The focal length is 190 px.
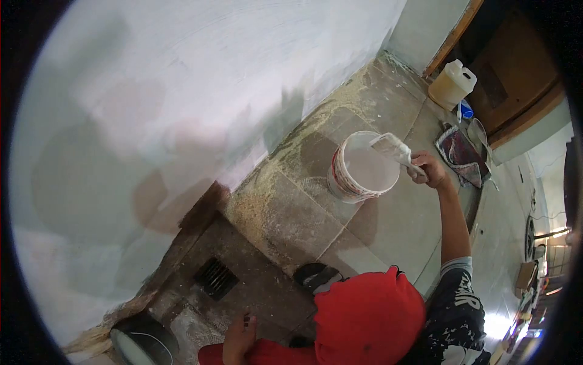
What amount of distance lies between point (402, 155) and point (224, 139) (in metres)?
0.39

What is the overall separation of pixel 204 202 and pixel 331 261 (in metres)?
0.43

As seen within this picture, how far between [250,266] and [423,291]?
2.283ft

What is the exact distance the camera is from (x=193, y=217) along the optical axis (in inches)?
19.08

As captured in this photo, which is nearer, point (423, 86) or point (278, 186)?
point (278, 186)

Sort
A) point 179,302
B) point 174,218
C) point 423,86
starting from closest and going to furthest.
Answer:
1. point 174,218
2. point 179,302
3. point 423,86

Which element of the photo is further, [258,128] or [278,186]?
[278,186]

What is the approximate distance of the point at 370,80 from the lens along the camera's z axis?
0.77 metres

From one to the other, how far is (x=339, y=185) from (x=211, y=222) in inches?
18.67

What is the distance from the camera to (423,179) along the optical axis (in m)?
0.38

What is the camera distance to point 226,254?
0.62 metres

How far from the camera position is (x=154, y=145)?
221 millimetres

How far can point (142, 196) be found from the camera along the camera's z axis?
0.25 m

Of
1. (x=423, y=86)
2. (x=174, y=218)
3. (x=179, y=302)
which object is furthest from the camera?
(x=423, y=86)

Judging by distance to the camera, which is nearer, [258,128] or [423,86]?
[258,128]

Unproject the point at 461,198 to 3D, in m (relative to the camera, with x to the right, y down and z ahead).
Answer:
(0.807, 0.069, 0.627)

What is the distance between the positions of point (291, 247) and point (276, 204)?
148 millimetres

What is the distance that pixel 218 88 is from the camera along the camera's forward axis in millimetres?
253

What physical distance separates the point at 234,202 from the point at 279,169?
190mm

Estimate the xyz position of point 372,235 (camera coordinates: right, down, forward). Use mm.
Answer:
(271, 176, 592)

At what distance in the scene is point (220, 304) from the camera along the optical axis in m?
0.56

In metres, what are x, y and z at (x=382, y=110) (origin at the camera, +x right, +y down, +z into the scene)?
(0.398, -0.332, 0.726)

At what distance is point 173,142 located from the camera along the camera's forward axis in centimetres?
24.7
